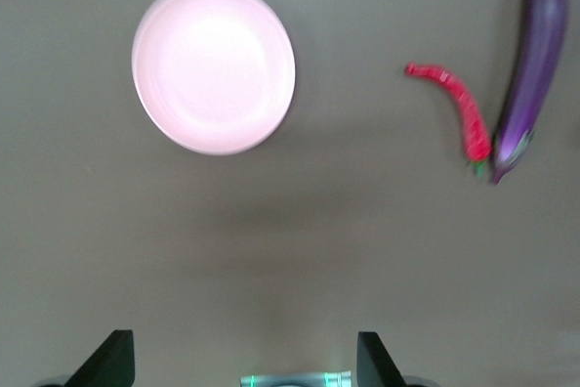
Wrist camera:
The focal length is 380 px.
- Pulling the red chili pepper located at (476, 138) to centre it in the picture: is the trailing edge its right or left side?
- right
- If I poke the red chili pepper located at (476, 138) on its left side, will it slide toward the centre of the photo?
- no
